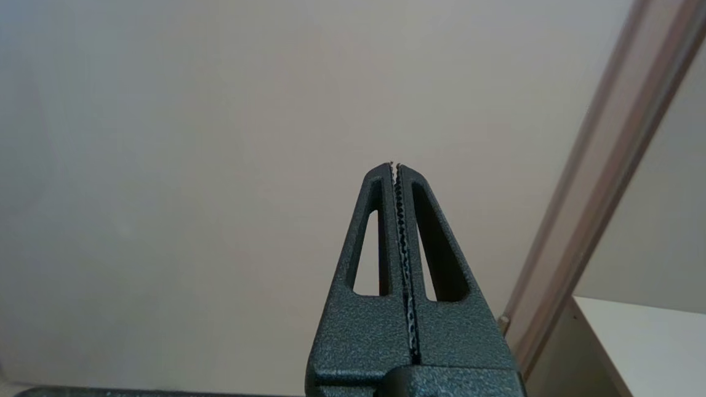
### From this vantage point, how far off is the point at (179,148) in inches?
about 20.6 in

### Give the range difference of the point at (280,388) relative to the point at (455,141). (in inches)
about 9.8 in

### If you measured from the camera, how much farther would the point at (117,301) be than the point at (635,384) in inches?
about 8.0 in

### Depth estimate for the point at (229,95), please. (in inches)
about 19.1 in

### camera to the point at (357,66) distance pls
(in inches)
about 18.1 in

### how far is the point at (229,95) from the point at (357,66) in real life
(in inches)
about 6.4 in

